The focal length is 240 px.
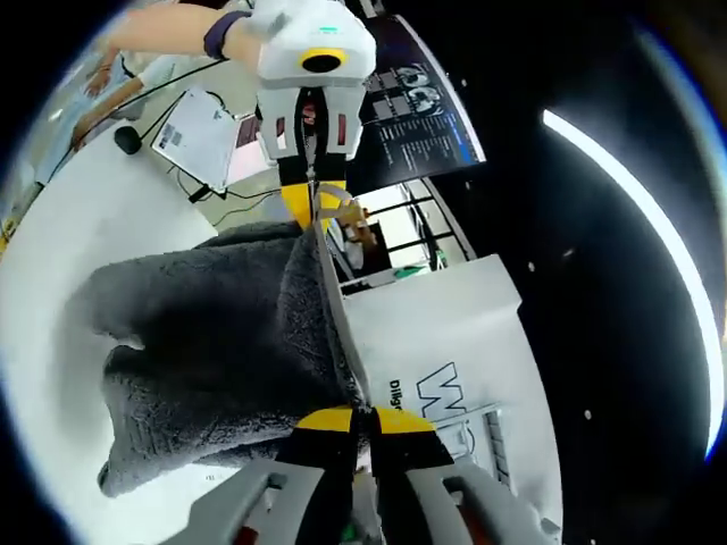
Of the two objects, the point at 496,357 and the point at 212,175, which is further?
the point at 496,357

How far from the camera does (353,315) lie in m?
3.081

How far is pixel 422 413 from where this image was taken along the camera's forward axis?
8.325 ft

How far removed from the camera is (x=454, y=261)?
3.909 m

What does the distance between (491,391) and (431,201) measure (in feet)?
12.568

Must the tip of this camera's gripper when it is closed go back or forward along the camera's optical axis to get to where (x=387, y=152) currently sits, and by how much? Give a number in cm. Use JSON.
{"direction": "forward", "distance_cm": 34.2}

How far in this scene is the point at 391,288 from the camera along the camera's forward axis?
122.08 inches

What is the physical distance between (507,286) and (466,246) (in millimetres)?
1327

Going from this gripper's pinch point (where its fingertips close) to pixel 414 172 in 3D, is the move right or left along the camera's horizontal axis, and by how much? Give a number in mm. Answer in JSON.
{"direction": "right", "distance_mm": 95}

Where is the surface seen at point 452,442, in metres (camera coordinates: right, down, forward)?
(0.804, 1.390, 1.795)

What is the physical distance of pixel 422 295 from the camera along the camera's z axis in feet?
9.801

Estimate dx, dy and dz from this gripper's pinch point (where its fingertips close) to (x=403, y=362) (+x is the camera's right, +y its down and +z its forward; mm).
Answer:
(455, 810, 2694)

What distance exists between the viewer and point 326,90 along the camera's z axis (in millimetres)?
140

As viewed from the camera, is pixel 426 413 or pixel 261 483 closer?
pixel 261 483

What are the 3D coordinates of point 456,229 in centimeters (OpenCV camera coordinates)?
(165.6, -114.4, 406.7)

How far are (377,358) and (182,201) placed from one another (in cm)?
271.9

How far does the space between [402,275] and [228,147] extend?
2303 millimetres

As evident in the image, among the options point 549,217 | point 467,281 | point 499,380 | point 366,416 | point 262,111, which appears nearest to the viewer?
point 366,416

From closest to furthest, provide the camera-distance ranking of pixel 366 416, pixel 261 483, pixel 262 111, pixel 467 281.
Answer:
pixel 261 483 < pixel 366 416 < pixel 262 111 < pixel 467 281

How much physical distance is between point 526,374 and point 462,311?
119.9 cm

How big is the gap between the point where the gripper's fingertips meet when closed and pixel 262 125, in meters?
0.207

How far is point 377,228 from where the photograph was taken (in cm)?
420.4

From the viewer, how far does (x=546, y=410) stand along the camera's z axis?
82.89 inches

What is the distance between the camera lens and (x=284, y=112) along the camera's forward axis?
0.138m

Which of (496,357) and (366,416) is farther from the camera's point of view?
(496,357)

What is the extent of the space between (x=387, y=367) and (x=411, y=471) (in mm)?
2934

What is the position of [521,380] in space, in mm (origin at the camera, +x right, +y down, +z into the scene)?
(1940, 1103, 2366)
